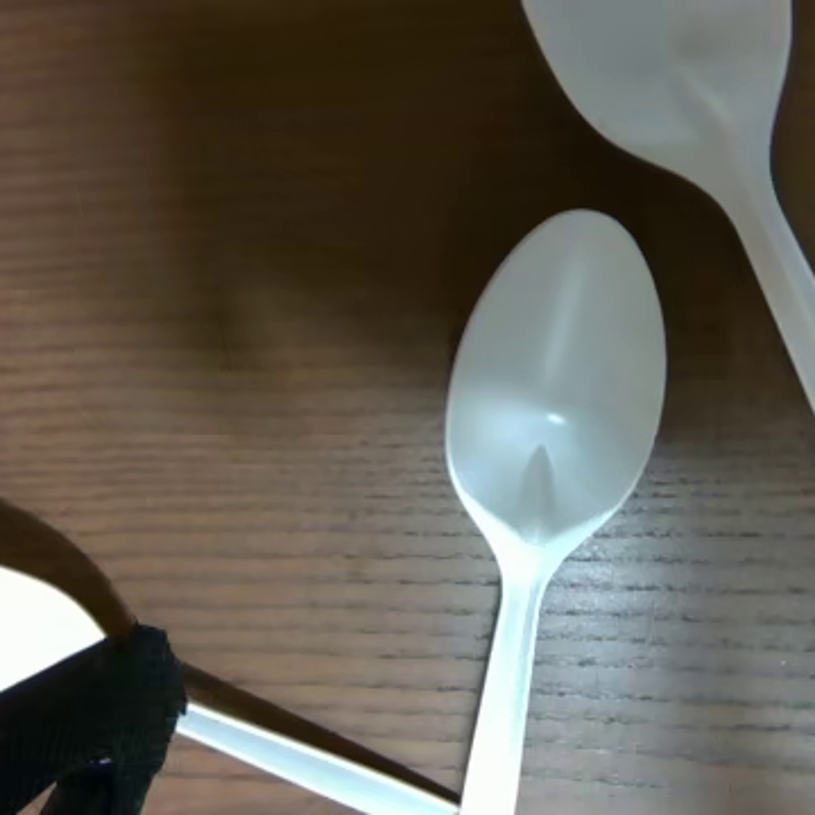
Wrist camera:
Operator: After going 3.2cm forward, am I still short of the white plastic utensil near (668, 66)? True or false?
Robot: True
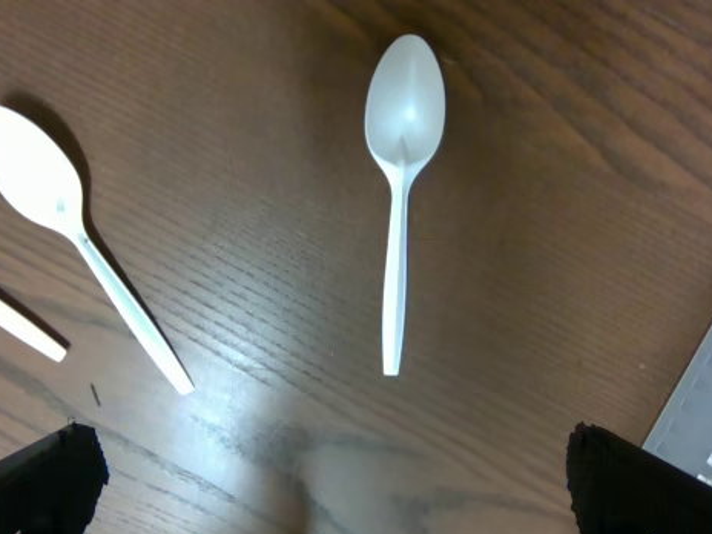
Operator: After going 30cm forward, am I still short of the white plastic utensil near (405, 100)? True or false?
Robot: False
